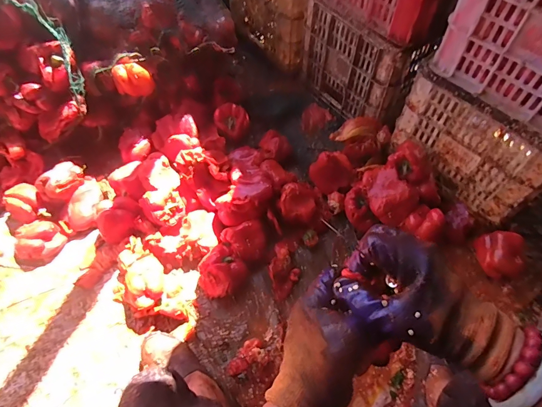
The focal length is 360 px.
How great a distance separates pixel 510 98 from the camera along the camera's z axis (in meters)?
0.66

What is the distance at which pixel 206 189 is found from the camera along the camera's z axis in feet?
2.93

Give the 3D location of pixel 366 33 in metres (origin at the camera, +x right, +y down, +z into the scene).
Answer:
(0.217, -0.387, 0.811)

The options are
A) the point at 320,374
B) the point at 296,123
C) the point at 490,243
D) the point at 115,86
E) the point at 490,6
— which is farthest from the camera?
the point at 296,123

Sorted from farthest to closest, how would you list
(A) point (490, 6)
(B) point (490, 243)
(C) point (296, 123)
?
(C) point (296, 123)
(B) point (490, 243)
(A) point (490, 6)

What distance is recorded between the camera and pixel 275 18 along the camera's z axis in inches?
40.02

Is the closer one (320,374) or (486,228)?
(320,374)

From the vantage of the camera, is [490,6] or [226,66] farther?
[226,66]

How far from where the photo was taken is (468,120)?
736 millimetres

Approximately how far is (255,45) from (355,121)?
476mm

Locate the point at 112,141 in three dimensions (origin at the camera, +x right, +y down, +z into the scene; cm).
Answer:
(-45.0, -17.6, 100.9)

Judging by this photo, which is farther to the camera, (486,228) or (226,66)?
(226,66)

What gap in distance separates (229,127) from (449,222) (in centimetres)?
60.6

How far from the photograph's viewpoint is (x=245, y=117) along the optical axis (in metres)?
1.01

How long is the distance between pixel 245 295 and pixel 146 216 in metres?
0.31

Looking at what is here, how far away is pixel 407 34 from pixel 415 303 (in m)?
0.66

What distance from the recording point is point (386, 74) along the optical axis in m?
0.84

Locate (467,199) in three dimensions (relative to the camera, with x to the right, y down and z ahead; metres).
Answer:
(0.479, -0.010, 0.866)

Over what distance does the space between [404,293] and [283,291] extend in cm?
52.8

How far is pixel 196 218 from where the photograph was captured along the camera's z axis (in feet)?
2.80

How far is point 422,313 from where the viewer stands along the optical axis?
281 millimetres

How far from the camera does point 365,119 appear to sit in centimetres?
93.8

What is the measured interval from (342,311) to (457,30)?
23.35 inches
